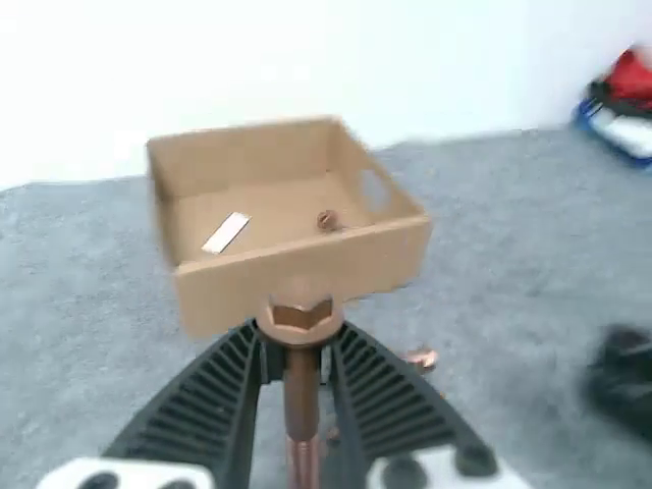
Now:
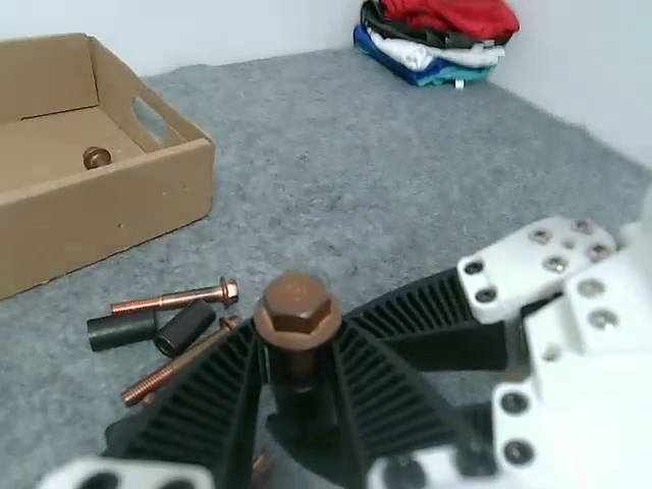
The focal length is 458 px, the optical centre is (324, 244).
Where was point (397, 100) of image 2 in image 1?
[622, 185]
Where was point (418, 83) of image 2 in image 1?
[647, 167]
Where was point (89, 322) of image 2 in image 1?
hidden
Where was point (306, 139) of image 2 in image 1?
[514, 218]
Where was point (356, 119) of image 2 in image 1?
[571, 202]
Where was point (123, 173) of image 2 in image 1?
[354, 241]
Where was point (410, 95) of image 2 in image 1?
[636, 180]
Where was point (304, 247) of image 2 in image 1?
[502, 329]
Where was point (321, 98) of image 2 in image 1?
[534, 178]
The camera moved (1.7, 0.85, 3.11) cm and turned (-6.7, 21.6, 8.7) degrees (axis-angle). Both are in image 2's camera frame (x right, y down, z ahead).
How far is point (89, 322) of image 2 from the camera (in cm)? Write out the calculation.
Same point in image 1: hidden, so can't triangulate
Estimated depth ~ 25.3 cm
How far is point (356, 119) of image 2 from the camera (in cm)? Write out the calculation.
Same point in image 1: (571, 202)
Lens distortion: small
With the camera's turn undone = (571, 202) rotated by (6.7, -21.6, -8.7) degrees = (369, 133)
Disparity in y = 133 - 119 = 14 px
Pixels from centre = 133 - 244 = -111 px
Depth = (focal length * move down - pixels from centre * move ahead) / disparity = (458 * 0.85 - (-111) * 3.11) / 14 = (389.3 - (-345.21)) / 14 = 734.51 / 14 = 52.5 cm
